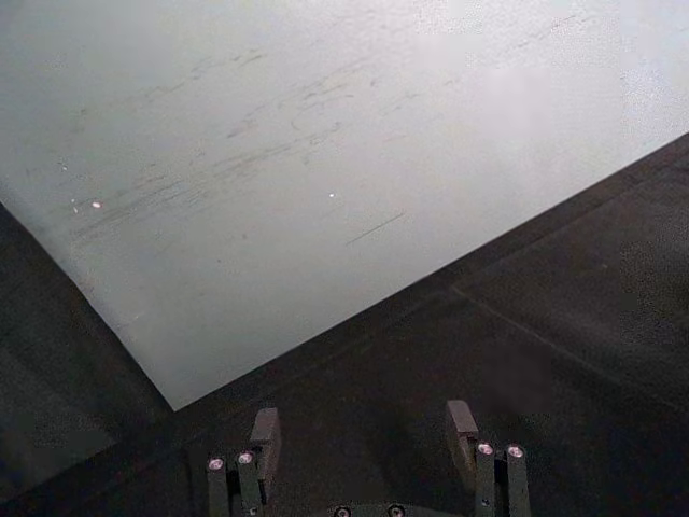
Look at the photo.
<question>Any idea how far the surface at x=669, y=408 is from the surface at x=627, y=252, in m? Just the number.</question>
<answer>0.169</answer>
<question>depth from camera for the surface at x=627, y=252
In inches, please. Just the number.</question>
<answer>14.7</answer>
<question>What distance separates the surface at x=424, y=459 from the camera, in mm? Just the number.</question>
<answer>272</answer>
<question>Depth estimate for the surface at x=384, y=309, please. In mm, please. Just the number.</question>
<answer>430</answer>
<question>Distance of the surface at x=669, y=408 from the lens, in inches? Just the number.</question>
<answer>9.7</answer>
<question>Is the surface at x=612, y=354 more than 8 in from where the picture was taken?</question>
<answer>yes</answer>
